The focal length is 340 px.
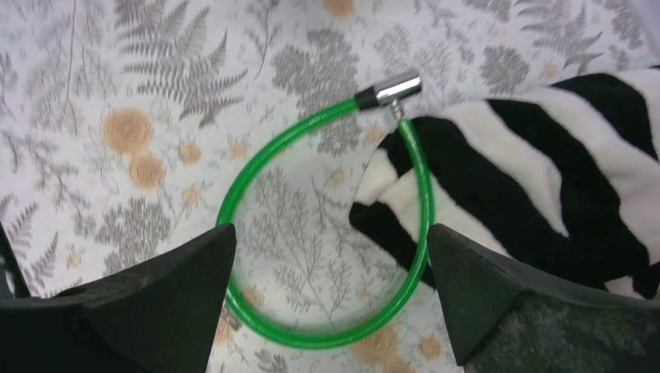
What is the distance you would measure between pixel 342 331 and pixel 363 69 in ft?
0.825

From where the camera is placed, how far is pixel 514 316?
7.9 centimetres

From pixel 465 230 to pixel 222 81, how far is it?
257 millimetres

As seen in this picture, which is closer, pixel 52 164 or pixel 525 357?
pixel 525 357

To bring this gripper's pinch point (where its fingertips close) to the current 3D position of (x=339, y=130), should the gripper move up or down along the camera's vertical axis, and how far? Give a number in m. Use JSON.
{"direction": "up", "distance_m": 0.076}

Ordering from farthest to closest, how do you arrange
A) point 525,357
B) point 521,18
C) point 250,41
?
1. point 521,18
2. point 250,41
3. point 525,357

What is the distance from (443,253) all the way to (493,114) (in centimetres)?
23.1

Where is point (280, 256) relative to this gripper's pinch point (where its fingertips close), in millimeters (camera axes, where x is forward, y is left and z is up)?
(154, 47, -41)

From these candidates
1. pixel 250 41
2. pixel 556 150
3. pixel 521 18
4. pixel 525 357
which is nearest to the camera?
pixel 525 357

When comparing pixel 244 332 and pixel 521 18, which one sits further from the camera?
pixel 521 18

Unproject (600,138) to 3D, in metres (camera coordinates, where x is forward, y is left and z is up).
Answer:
(0.292, -0.234, 0.045)

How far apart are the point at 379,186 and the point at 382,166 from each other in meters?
0.020

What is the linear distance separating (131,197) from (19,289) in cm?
10.7

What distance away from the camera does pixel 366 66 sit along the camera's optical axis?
1.121 ft

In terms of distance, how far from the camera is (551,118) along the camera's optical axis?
302 mm

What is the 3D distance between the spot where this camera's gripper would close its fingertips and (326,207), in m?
0.167

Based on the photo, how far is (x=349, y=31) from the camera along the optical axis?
0.344m

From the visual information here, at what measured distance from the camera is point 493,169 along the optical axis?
28.5 cm

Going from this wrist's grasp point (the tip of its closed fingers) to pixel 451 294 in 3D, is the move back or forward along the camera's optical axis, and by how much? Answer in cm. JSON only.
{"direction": "back", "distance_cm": 2.9}

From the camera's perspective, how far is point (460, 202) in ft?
0.943

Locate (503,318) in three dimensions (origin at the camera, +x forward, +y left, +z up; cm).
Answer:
(8.4, -4.3, -3.2)

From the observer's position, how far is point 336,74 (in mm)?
335

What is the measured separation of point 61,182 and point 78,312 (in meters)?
0.289

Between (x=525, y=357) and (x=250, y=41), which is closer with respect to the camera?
(x=525, y=357)

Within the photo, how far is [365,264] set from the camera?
315 mm

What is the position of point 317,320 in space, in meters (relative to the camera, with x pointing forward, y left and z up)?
(0.301, 0.014, -0.117)

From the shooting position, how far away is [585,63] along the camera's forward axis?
391 mm
